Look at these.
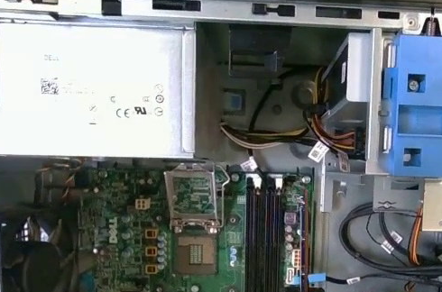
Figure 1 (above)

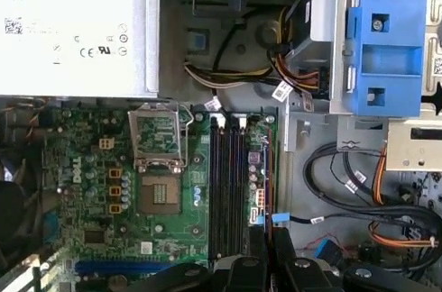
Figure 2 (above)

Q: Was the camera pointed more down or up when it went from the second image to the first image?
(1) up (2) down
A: 1
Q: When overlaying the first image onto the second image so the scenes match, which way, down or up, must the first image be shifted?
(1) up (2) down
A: 1
